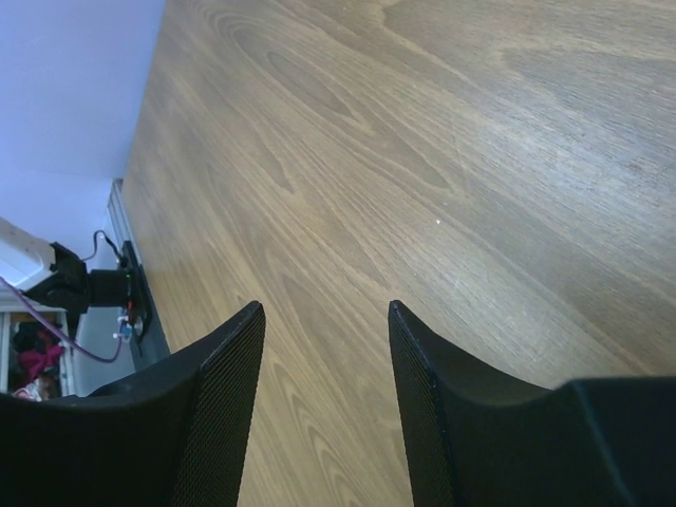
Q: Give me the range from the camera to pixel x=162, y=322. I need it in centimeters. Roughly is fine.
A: It's roughly 59 cm from the lens.
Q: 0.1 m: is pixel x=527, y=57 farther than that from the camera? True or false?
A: True
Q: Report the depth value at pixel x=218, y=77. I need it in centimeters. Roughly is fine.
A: 49 cm from the camera.
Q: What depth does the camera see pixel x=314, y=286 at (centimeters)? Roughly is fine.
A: Maybe 32 cm.
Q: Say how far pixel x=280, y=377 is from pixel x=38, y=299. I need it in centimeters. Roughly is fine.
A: Just about 46 cm.
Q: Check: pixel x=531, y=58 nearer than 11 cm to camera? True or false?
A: False
